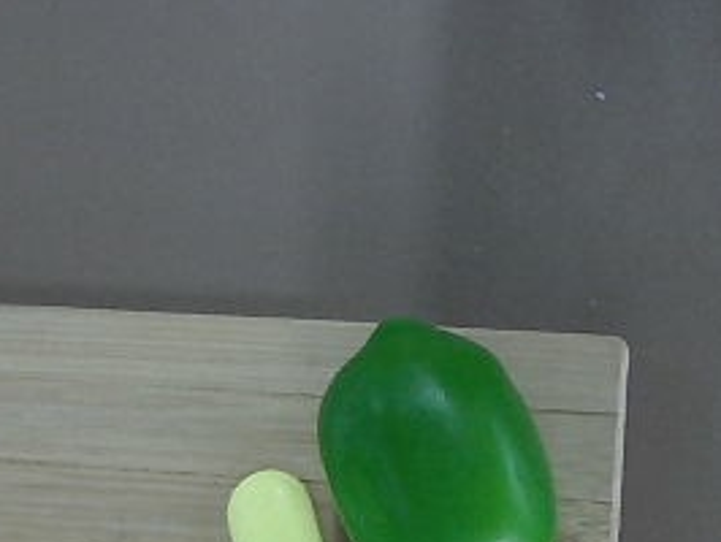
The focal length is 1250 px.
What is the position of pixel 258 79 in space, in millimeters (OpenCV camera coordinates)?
(-28, -53, 365)

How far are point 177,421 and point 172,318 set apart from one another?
0.028m

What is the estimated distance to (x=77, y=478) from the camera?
34.1 centimetres

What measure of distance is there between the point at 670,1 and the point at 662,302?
0.274 feet

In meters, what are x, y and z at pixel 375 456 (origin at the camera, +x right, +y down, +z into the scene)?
(0.003, 0.041, 0.275)

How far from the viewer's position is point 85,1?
38.2 cm

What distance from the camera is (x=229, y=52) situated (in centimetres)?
36.9

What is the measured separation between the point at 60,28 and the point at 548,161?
0.480ft

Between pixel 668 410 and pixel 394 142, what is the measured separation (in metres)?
0.105

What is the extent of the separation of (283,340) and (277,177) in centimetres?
5.0

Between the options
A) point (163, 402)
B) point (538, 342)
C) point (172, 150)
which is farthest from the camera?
point (172, 150)

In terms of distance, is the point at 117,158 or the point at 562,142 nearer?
the point at 562,142

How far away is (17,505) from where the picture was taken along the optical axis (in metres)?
0.343

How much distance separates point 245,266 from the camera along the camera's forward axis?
13.99 inches

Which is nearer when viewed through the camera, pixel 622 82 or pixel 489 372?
pixel 489 372

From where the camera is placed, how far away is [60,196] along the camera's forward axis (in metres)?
0.372

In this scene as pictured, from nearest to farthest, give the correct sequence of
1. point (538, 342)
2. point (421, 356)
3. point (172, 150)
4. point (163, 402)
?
point (421, 356) → point (538, 342) → point (163, 402) → point (172, 150)

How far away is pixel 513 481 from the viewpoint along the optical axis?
27.3cm

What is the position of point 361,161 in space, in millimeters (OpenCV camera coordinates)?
(1, -30, 354)

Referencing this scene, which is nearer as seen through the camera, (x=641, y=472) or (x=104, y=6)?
(x=641, y=472)

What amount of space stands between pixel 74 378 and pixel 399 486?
0.113m

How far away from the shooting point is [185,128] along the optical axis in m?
0.367

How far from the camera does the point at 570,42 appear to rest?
34.6cm
